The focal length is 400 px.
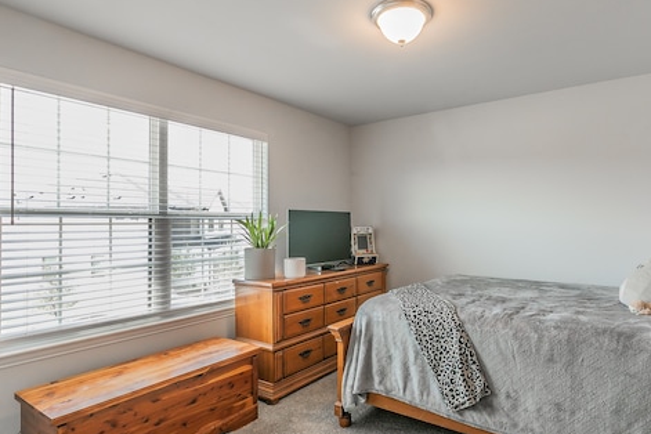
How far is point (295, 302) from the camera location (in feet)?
10.5

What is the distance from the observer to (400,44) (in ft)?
8.30

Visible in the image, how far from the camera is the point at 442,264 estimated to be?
410 cm

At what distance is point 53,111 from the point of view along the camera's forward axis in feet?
8.11

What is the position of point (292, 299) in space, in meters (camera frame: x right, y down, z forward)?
(-0.25, 0.65, 3.19)

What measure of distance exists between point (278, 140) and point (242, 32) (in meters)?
1.44

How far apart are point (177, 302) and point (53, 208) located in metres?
1.04

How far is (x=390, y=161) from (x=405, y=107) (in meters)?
0.68

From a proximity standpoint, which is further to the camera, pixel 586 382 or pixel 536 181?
pixel 536 181

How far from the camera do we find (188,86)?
10.3 ft

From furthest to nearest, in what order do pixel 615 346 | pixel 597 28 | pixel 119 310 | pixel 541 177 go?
pixel 541 177 > pixel 119 310 > pixel 597 28 > pixel 615 346

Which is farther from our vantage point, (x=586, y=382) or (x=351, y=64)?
(x=351, y=64)

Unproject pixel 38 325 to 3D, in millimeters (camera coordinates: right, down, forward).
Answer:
(-1618, 615, 2377)

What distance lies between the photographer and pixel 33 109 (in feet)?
7.86

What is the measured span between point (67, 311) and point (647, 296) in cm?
336

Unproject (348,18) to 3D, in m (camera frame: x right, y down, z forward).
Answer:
(0.14, -1.14, 2.29)

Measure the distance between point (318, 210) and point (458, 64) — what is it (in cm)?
197

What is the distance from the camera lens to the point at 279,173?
12.8ft

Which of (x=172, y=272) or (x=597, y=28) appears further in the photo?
(x=172, y=272)

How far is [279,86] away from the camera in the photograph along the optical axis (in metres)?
3.46

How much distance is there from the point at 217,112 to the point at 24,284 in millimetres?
1784

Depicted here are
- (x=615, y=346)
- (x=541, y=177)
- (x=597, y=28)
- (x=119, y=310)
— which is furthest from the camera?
(x=541, y=177)

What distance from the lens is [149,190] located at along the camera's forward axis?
2.93 m
